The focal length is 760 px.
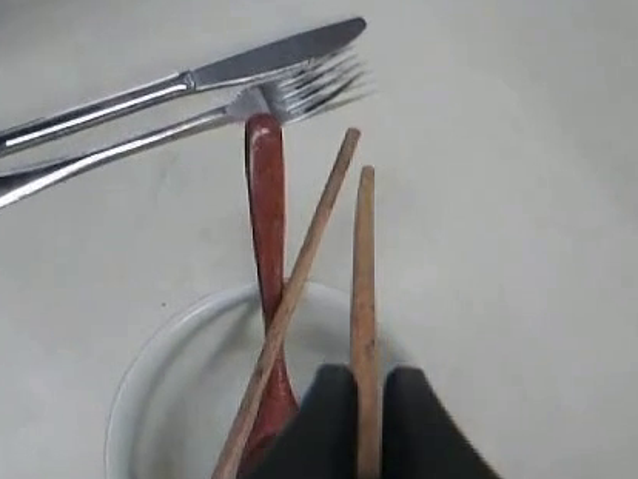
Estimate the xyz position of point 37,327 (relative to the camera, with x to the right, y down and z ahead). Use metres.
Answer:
(-0.128, 0.040, 0.353)

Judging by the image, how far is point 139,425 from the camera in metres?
0.304

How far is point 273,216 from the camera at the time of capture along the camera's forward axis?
28.8cm

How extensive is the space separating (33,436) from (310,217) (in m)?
0.159

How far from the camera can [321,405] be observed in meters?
0.101

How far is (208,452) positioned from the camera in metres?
0.339

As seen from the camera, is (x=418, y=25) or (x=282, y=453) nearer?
(x=282, y=453)

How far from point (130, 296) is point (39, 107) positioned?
0.354 feet

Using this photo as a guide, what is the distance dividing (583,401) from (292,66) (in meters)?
0.221

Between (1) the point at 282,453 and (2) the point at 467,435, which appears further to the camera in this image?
(2) the point at 467,435

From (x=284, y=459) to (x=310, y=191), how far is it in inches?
11.70

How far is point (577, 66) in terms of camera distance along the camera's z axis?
41.1cm

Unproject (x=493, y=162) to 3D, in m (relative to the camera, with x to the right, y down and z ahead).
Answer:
(0.091, -0.040, 0.392)

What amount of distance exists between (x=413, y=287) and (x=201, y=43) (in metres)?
0.168

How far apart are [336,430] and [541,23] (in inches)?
14.72

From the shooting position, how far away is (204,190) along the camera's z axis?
37.7 cm

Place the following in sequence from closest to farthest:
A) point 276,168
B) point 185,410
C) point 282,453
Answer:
1. point 282,453
2. point 276,168
3. point 185,410

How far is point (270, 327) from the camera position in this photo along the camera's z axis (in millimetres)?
300

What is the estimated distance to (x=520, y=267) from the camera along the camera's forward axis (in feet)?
1.234

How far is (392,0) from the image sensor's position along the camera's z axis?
1.361 ft

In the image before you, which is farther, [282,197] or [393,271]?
[393,271]

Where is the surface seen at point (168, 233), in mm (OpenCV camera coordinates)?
(-72, -3, 369)

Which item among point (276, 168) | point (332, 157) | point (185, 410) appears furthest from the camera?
point (332, 157)
